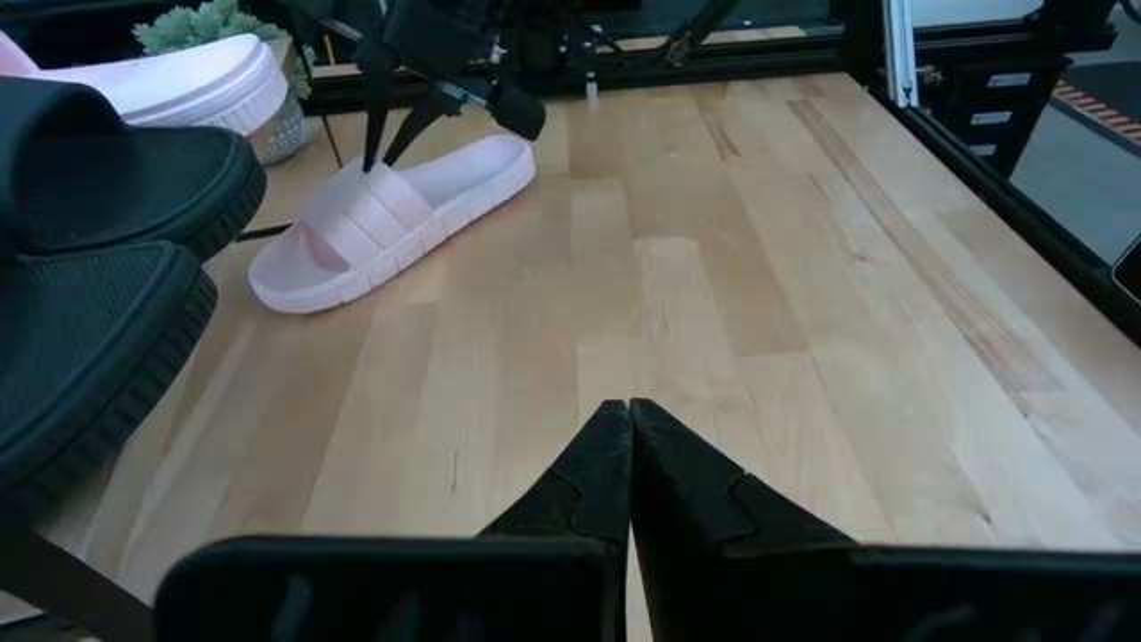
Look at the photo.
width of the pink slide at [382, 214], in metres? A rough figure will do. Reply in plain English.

Edge to edge, the pink slide at [382, 214] spans 0.09 metres.

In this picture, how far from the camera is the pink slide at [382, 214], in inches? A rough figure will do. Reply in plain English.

In camera coordinates, the pink slide at [382, 214] has a depth of 16 inches.

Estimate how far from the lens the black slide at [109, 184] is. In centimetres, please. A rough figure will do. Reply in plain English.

Along the camera's viewing axis, the black slide at [109, 184] is 19 centimetres out.

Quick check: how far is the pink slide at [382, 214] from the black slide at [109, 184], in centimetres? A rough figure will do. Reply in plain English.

The distance from the pink slide at [382, 214] to the black slide at [109, 184] is 22 centimetres.

